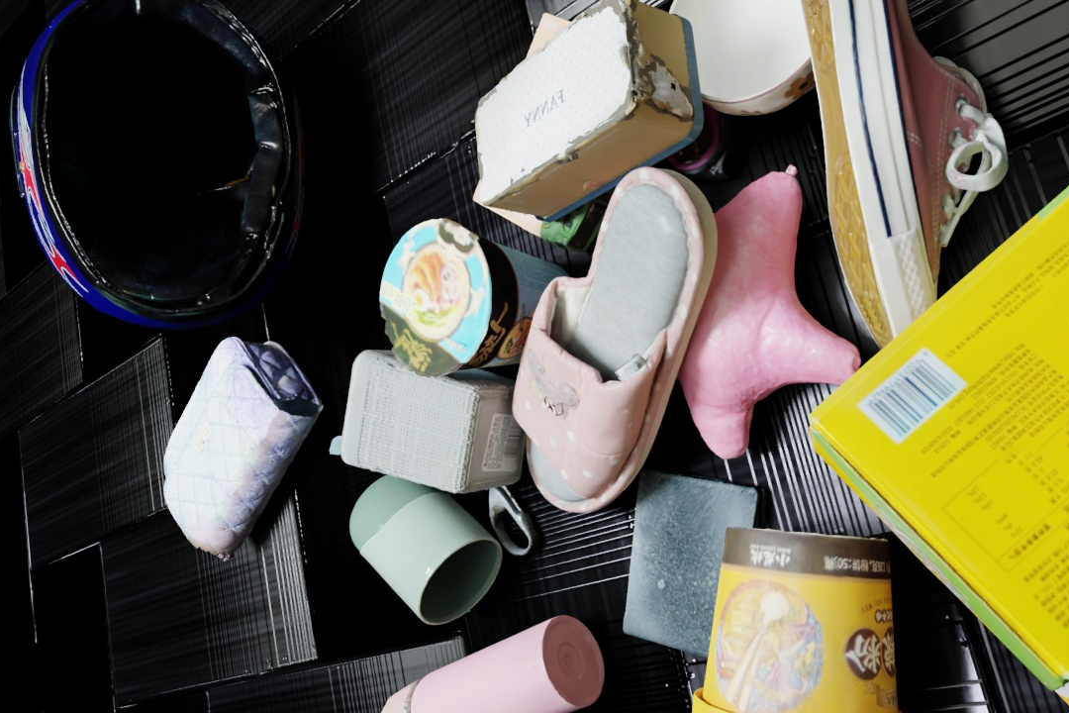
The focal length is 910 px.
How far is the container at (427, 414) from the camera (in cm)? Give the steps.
Opposite edges: (346, 403), (525, 451)
Actual span parallel to the image plane: about 14.0 cm
Apparent span = sqrt((525 - 346)^2 + (451 - 403)^2) = 185 px
Distance from the camera = focal length * actual span / apparent span = 910 * 14.0 / 185 = 68.9 cm
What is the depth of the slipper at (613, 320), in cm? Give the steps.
Opposite edges: (670, 170), (553, 505)
Actual span parallel to the image plane: about 22.8 cm
Apparent span = sqrt((670 - 553)^2 + (505 - 170)^2) = 355 px
Distance from the camera = focal length * actual span / apparent span = 910 * 22.8 / 355 = 58.4 cm
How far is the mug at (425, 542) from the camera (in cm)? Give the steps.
Opposite edges: (367, 487), (480, 600)
Actual span parallel to the image plane: about 13.0 cm
Apparent span = sqrt((480 - 367)^2 + (600 - 487)^2) = 160 px
Distance from the camera = focal length * actual span / apparent span = 910 * 13.0 / 160 = 73.9 cm
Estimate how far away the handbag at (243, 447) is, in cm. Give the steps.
Opposite edges: (285, 350), (181, 532)
Actual span parallel to the image plane: about 20.7 cm
Apparent span = sqrt((285 - 181)^2 + (532 - 350)^2) = 210 px
Distance from the camera = focal length * actual span / apparent span = 910 * 20.7 / 210 = 89.7 cm
